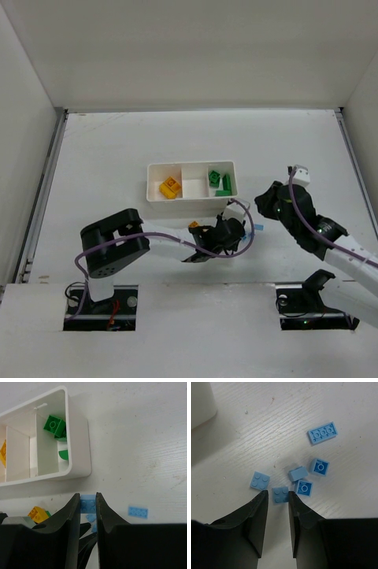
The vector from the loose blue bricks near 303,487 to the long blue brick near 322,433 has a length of 6.5 cm.
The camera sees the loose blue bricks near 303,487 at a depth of 16.0 cm.
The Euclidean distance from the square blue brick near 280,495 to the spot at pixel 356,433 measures 11.5 cm.
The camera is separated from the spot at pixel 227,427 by 15.6 cm.
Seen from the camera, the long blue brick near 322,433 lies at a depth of 17.0 cm.
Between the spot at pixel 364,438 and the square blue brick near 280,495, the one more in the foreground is the square blue brick near 280,495.
